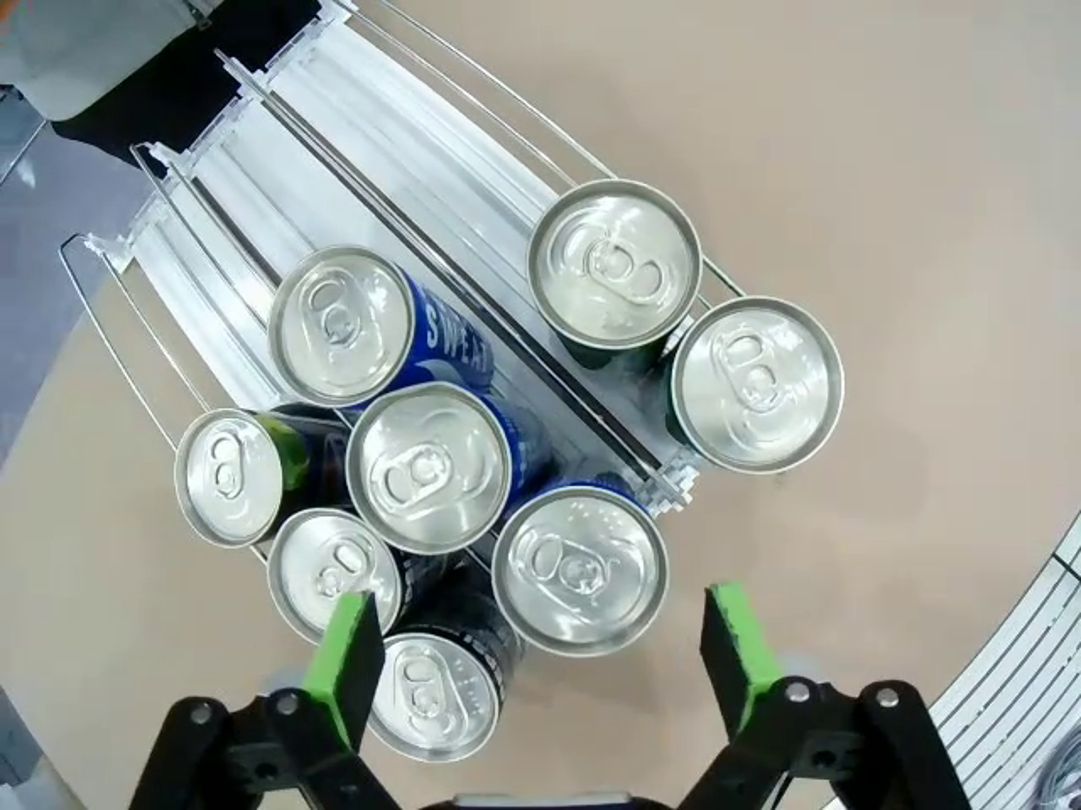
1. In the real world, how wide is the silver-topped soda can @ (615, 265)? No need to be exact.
about 0.05 meters
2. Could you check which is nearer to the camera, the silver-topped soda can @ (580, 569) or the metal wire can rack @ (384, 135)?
the silver-topped soda can
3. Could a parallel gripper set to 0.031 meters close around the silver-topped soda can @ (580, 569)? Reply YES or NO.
NO
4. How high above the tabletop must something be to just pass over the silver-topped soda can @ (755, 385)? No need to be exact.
about 0.14 meters
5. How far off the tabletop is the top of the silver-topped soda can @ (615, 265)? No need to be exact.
about 0.14 meters
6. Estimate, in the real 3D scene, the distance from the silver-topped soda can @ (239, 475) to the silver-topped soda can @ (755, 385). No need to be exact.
about 0.18 meters
